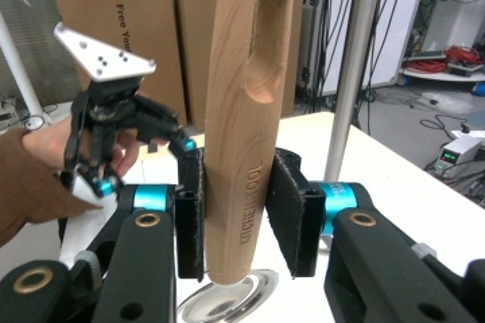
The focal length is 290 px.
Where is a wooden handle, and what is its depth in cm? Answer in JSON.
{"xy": [256, 106], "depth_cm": 8.0}
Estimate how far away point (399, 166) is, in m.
0.495
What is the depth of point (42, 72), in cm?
242.7
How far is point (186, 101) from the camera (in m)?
2.021
